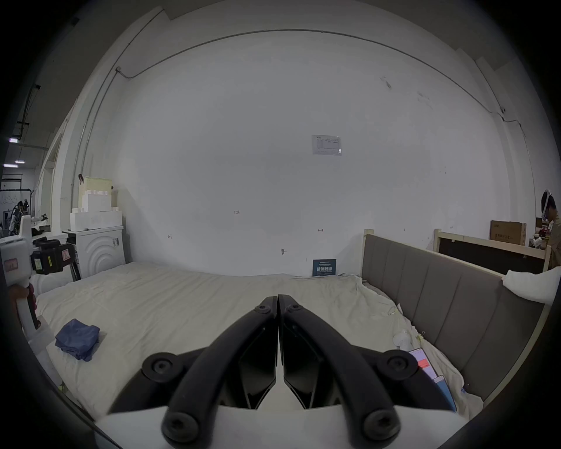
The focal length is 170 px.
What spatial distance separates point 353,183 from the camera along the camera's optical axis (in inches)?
44.65

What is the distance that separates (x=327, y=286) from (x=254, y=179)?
879 mm

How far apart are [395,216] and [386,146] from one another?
0.58 m

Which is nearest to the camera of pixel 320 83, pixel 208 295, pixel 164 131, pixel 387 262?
pixel 387 262

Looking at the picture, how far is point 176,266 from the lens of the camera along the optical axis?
4.072ft

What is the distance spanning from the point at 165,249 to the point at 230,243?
25.66 inches

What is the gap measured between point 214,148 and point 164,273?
1.04 meters

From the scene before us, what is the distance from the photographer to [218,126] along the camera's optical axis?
45.27 inches

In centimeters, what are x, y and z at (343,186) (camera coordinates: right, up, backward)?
(45.6, 28.0, -114.1)

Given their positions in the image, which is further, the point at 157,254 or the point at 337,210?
the point at 157,254

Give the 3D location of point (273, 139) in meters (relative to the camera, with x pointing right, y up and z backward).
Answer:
(-0.056, 0.638, -1.142)

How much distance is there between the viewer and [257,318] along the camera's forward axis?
0.08 meters

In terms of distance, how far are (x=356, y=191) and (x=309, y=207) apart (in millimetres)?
383

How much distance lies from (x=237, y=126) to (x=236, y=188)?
51.3cm

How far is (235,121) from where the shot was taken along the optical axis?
114.2 cm

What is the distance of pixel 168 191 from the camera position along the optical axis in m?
1.21

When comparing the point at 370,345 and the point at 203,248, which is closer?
the point at 370,345

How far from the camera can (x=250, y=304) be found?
29.38 inches

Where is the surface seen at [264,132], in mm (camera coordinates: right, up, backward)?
(-126, 703, -1141)

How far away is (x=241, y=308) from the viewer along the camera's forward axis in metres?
0.70

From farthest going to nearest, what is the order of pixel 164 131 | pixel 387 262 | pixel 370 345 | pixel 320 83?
pixel 164 131 → pixel 320 83 → pixel 387 262 → pixel 370 345

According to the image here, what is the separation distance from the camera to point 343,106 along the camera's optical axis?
108.7 centimetres

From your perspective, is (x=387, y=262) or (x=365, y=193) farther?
(x=365, y=193)
